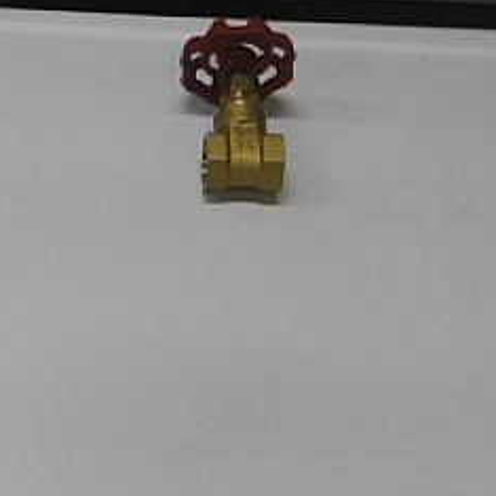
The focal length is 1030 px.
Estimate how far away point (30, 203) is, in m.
0.446
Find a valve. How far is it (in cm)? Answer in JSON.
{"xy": [235, 64], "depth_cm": 46.1}
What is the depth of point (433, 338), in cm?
41.4
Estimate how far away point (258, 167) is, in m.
0.439
